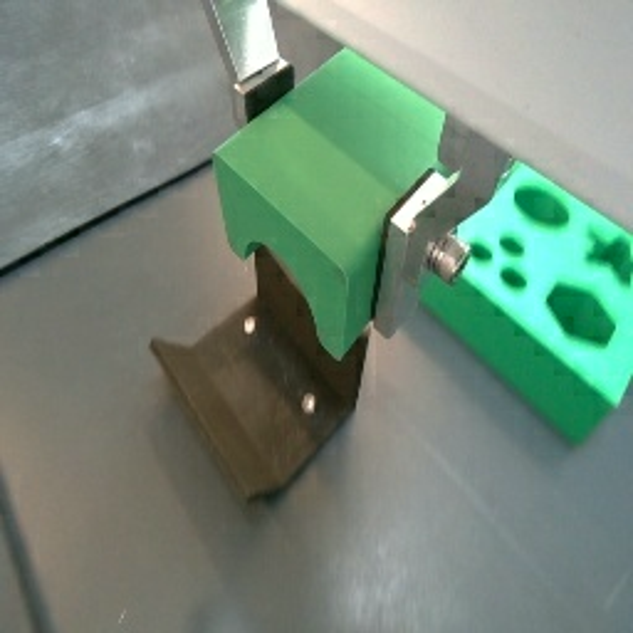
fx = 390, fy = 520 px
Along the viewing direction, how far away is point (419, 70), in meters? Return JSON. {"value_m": 0.074}
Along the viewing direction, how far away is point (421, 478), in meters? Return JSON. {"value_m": 0.281}
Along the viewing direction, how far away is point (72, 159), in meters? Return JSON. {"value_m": 0.386}
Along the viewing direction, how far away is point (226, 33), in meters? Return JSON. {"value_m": 0.128}
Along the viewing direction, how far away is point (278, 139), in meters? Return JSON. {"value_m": 0.132}
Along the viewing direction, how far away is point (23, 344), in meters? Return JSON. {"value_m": 0.323}
